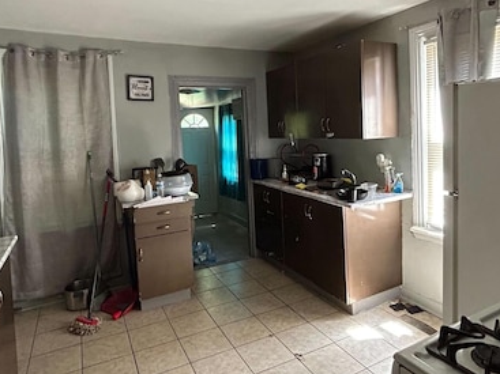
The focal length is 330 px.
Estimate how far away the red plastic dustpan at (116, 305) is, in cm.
286.5
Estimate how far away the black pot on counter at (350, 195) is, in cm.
266.3
